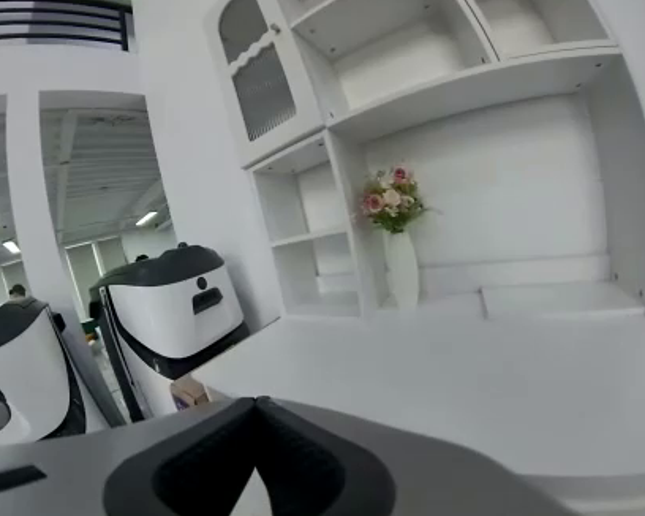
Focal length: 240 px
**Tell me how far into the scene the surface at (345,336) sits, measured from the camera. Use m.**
0.57

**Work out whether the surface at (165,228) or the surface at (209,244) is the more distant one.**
surface at (165,228)

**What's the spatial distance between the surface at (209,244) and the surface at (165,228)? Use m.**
5.37

